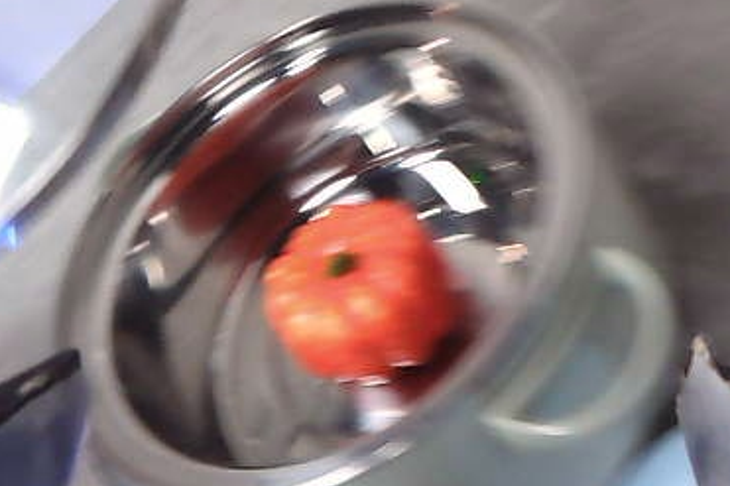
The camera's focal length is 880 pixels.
- Could you estimate how far the orange-red pumpkin is from the fingertips of the gripper? Use a full sentence.
- The distance from the fingertips to the orange-red pumpkin is 22cm.
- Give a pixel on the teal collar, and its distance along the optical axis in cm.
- I can't find the teal collar in this picture.
